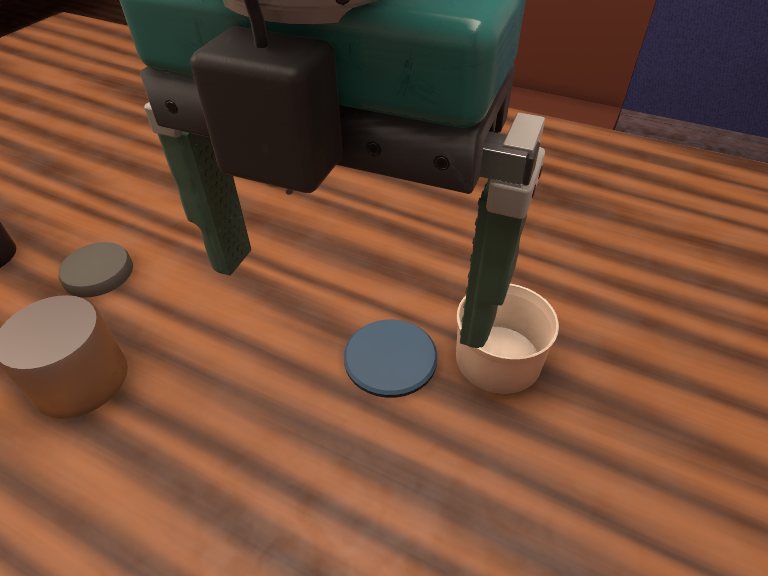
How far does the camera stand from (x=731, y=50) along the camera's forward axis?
6.780 ft

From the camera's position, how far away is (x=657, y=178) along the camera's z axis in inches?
30.66

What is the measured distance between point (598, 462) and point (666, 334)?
7.13 inches

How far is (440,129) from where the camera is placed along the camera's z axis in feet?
0.486

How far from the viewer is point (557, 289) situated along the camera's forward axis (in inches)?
24.83

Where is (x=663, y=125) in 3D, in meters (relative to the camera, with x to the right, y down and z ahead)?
(1.208, -0.702, 2.380)

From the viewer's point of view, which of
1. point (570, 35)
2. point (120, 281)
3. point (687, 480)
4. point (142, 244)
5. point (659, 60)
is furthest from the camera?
point (659, 60)

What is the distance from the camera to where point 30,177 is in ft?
2.628

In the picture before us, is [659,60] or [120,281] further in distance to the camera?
[659,60]

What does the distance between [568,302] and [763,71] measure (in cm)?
206.5

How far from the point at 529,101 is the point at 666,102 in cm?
111.3

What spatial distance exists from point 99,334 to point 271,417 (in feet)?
0.572

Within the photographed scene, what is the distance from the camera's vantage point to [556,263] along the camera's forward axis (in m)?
0.661

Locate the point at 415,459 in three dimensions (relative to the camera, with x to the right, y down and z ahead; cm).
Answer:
(2.8, 15.2, 48.8)

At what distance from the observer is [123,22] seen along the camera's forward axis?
243.4cm

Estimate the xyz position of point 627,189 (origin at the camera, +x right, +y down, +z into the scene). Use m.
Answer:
(0.337, -0.136, 0.762)

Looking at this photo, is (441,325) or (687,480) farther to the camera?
(441,325)

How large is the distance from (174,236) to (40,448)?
11.72 inches

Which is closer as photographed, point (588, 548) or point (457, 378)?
point (588, 548)

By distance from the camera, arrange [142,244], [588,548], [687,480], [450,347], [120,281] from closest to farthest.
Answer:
[588,548]
[687,480]
[450,347]
[120,281]
[142,244]

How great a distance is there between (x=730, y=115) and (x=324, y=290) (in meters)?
2.259

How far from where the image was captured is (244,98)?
0.452 ft

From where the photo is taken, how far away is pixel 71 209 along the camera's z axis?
0.747 m
